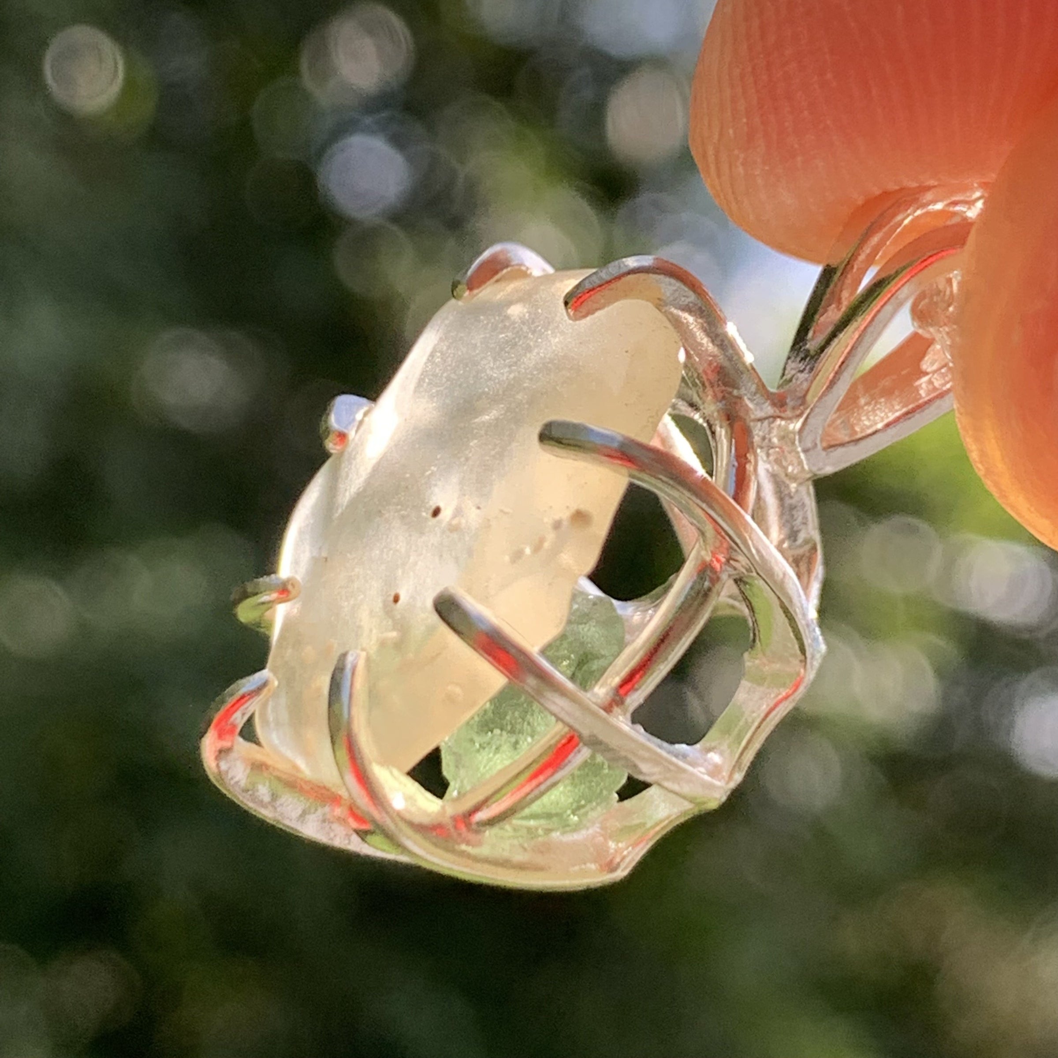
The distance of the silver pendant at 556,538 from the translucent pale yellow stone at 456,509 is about 0.3 cm.
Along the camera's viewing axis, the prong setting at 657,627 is 4.2 cm out.
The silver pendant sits 4.1 cm from the camera.
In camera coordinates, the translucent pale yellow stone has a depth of 4.2 cm.
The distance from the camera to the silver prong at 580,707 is 3.9 cm.
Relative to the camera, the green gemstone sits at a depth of 4.5 cm.
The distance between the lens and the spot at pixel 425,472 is 4.4 cm.
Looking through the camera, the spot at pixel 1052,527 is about 4.2 cm away.
